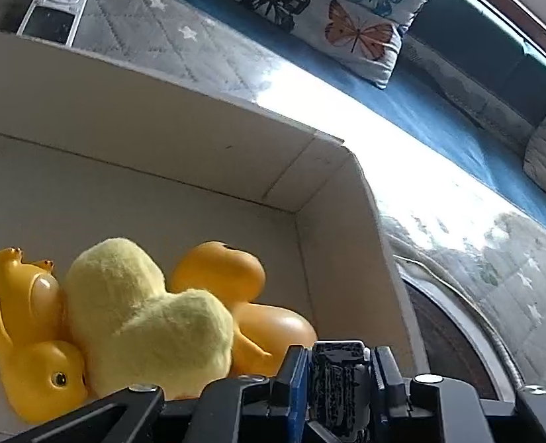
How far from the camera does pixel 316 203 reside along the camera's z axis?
32.7 centimetres

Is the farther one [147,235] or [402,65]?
[402,65]

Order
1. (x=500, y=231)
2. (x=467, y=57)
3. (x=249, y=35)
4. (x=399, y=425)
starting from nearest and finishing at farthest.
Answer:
1. (x=399, y=425)
2. (x=500, y=231)
3. (x=249, y=35)
4. (x=467, y=57)

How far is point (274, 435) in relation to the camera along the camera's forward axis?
0.326 feet

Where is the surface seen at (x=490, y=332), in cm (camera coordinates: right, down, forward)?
(18.9, 9.8, 39.2)

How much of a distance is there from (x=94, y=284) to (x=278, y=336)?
8.4 centimetres

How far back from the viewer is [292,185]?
0.32 m

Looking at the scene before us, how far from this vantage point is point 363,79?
1.44 meters

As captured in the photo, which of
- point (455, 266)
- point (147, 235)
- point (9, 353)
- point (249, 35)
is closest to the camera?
point (9, 353)

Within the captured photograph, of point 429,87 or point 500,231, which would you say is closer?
point 500,231

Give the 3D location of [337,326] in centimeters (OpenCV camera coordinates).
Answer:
(3.7, 6.0, 27.7)

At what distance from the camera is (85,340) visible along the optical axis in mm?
183

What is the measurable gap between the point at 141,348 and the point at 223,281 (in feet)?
0.20

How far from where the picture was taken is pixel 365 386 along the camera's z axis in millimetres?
136

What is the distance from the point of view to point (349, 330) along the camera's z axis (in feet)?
0.88

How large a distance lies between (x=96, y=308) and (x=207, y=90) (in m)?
0.14

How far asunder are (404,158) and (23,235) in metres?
0.40

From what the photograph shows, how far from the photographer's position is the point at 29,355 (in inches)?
6.59

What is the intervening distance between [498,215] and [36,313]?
0.53 metres

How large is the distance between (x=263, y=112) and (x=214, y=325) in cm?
14.4

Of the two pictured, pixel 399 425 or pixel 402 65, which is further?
pixel 402 65

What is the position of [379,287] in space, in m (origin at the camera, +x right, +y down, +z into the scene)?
(0.056, 0.035, 0.256)

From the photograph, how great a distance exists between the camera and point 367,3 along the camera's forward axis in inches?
55.36
